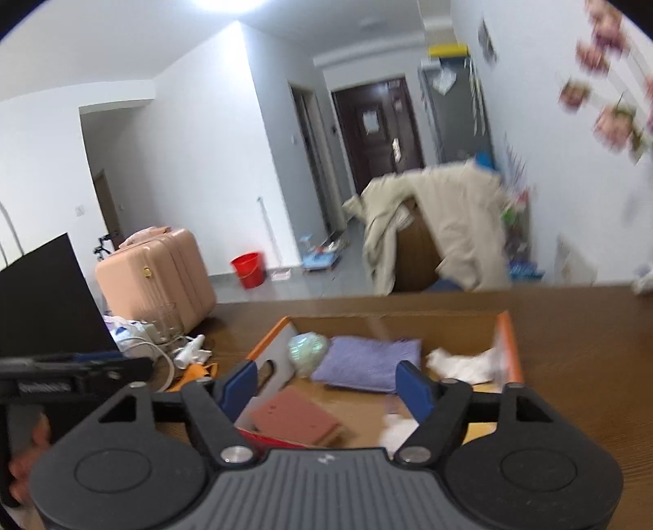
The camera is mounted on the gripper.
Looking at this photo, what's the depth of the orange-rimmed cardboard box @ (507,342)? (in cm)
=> Maybe 29.6 centimeters.
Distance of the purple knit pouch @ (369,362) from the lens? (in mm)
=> 386 millimeters or so.
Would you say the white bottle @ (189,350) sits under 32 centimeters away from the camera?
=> no
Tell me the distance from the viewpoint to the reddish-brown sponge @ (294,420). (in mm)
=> Close to 322 millimeters.
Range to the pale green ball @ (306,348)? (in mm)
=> It's about 420 millimeters away.
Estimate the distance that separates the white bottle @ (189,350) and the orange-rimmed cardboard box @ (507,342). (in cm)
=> I'd say 53.4 centimeters.
